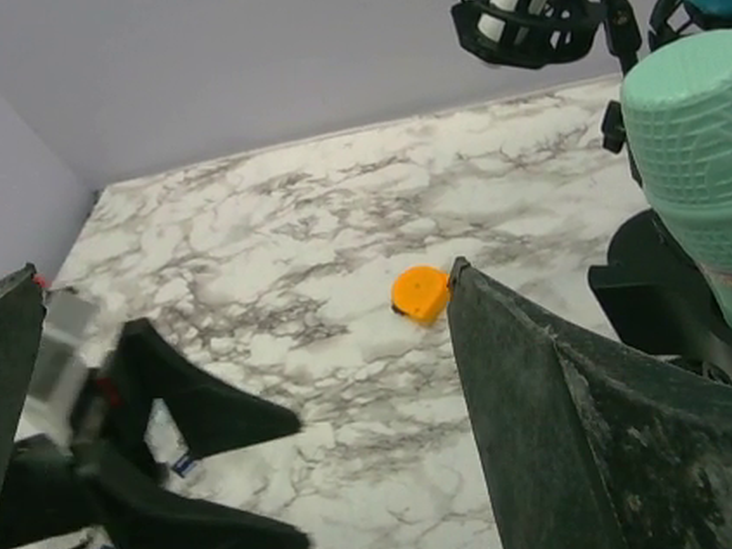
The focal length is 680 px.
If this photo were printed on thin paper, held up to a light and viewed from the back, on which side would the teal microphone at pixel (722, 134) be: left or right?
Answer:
left
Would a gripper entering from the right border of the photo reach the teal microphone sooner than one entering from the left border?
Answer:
yes
